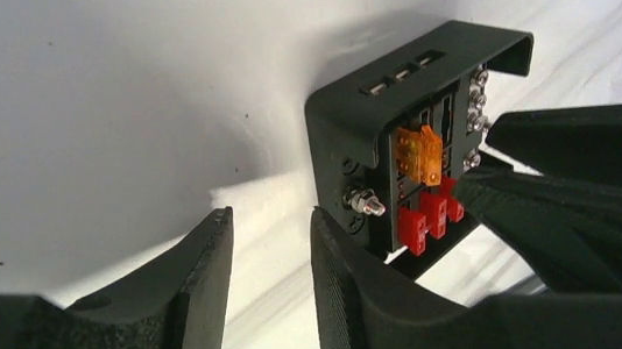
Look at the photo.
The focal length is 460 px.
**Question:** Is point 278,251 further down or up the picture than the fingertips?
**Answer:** down

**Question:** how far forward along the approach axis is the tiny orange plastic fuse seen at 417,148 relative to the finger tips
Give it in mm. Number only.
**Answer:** 21

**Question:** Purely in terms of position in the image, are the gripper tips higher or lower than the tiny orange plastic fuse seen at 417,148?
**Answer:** lower

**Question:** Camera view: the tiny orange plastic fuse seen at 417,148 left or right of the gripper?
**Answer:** right

